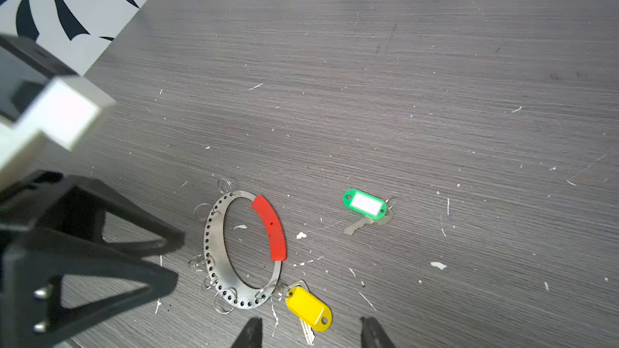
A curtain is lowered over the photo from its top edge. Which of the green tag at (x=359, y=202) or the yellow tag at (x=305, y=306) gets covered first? the green tag
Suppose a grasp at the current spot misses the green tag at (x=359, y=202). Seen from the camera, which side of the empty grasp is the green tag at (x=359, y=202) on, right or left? right
